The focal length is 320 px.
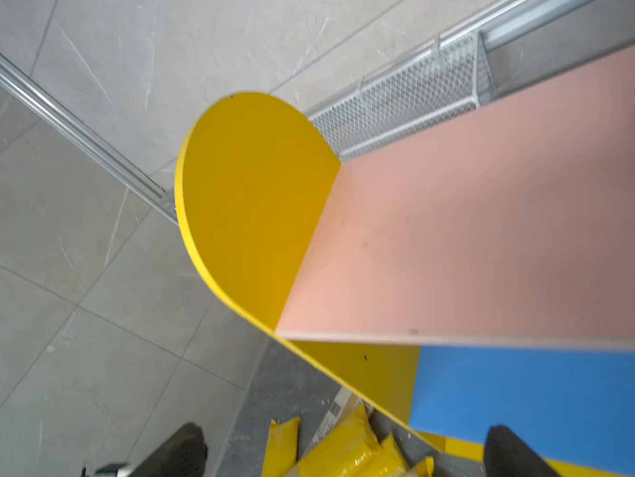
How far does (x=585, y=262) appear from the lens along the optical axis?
143mm

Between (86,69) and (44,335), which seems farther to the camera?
(44,335)

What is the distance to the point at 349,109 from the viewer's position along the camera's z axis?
447 mm

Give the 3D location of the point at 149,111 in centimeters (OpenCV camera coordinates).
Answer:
(-30.9, -22.1, 64.1)

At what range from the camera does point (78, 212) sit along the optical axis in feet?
2.429

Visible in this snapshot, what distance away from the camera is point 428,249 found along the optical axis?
0.213 m

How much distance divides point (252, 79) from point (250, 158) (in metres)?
0.281

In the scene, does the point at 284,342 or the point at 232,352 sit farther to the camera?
the point at 232,352

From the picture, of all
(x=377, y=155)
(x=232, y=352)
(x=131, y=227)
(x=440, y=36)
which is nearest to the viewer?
(x=377, y=155)

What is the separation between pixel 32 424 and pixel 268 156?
70.6 cm

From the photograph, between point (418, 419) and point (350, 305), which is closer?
point (350, 305)

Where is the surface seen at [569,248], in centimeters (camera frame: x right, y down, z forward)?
(13.0, 0.5, 15.2)

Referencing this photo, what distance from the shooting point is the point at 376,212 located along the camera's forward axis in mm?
277

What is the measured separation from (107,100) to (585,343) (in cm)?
79.7

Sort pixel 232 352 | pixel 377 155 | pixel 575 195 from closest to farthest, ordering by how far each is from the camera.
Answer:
pixel 575 195
pixel 377 155
pixel 232 352

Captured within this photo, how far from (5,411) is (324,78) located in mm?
768

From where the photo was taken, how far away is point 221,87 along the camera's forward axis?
0.538 meters

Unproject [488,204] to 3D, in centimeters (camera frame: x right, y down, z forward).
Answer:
(11.5, -2.1, 20.3)

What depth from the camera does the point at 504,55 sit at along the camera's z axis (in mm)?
358

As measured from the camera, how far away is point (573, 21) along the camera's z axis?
1.029 feet

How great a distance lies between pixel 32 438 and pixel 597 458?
883 mm

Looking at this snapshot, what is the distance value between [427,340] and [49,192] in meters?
0.822

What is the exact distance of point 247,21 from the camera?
44.1 centimetres
